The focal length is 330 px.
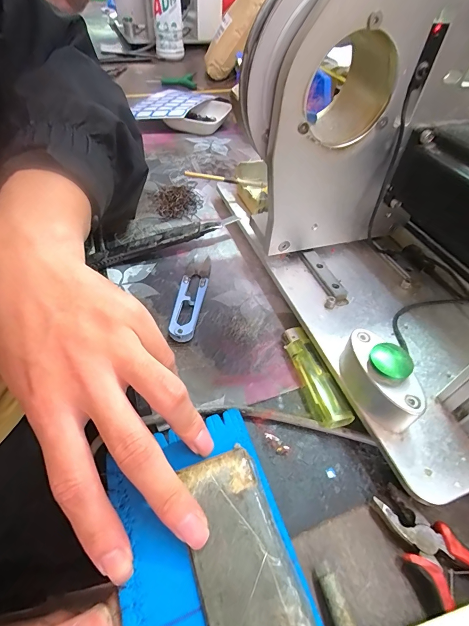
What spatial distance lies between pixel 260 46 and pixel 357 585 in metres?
0.28

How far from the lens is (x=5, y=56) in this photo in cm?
23.9

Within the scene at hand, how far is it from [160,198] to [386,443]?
32.9 centimetres

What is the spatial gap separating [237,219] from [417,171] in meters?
0.16

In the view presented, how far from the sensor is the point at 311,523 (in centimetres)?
17.9

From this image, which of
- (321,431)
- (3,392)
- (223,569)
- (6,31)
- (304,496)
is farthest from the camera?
(3,392)

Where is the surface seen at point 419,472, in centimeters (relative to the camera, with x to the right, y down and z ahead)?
(9.9, 8.5, 17.7)

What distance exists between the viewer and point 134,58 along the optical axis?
79.1 centimetres

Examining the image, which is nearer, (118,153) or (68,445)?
(68,445)

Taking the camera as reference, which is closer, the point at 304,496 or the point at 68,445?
the point at 68,445

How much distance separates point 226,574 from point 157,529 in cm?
3.9

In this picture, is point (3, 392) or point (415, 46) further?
point (3, 392)

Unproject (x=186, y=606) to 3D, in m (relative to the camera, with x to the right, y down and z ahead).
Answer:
(-0.021, 0.129, 0.146)

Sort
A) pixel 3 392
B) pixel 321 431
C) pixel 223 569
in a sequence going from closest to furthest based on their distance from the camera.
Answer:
pixel 223 569
pixel 321 431
pixel 3 392

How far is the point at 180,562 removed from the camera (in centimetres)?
15.6

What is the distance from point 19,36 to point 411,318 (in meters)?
0.35

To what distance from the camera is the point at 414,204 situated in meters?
0.25

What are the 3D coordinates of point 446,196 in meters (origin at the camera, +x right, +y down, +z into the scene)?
(0.145, -0.079, 0.227)

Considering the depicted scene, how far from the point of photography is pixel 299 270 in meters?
0.28

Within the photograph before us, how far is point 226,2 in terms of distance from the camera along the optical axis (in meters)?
0.80

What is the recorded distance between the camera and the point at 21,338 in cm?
16.2

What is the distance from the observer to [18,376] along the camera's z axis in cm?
16.0

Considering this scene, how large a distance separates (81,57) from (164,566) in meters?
0.36
